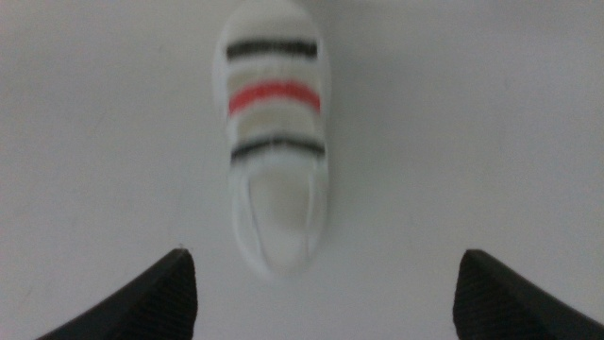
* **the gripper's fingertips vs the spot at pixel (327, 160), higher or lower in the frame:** Lower
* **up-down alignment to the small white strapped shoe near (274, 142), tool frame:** Up: 0.9 inches
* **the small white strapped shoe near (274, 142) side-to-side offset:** Left: 0.7 inches
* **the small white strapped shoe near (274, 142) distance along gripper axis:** 2.7 inches
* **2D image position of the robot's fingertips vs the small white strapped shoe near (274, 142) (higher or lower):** Lower
